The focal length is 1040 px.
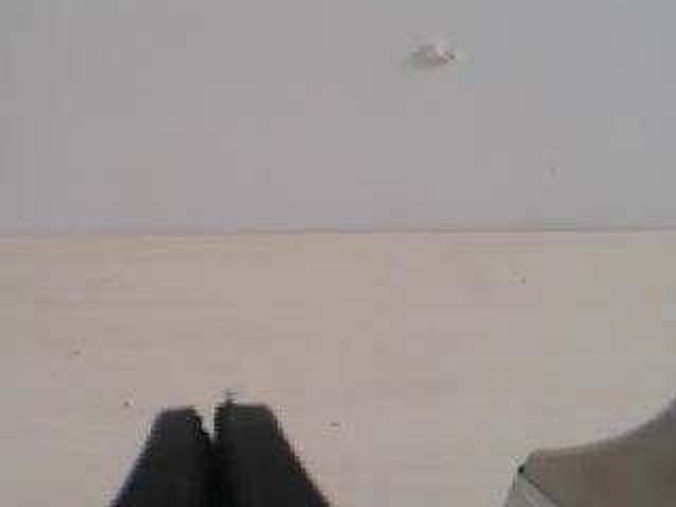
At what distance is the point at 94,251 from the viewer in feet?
2.221

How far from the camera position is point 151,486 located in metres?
0.095

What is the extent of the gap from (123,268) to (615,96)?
331mm

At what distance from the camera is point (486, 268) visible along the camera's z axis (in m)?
0.676

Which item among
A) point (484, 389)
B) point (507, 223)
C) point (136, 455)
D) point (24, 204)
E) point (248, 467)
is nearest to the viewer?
point (248, 467)

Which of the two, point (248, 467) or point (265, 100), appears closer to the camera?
point (248, 467)

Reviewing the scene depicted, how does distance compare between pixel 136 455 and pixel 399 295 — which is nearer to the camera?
pixel 136 455

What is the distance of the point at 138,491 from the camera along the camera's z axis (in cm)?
9.5

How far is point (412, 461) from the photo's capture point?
1.616 feet

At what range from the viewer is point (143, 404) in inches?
20.51

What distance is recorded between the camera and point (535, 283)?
66.0cm

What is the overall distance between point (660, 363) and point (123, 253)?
0.327 meters

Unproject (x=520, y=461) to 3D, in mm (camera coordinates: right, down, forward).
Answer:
(81, 94, 497)

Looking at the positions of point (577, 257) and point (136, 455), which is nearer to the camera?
point (136, 455)

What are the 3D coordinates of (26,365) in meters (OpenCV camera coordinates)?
(-0.167, 0.061, 0.547)

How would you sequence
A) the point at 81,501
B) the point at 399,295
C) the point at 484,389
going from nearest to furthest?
the point at 81,501
the point at 484,389
the point at 399,295

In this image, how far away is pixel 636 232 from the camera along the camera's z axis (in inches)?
28.94

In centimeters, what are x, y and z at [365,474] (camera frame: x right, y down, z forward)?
(1.2, 9.9, 48.1)

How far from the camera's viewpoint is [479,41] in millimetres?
663

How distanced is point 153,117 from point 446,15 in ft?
0.635

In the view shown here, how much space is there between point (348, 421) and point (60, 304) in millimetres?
199

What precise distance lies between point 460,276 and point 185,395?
8.39 inches

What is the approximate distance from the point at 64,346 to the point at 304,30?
243 mm
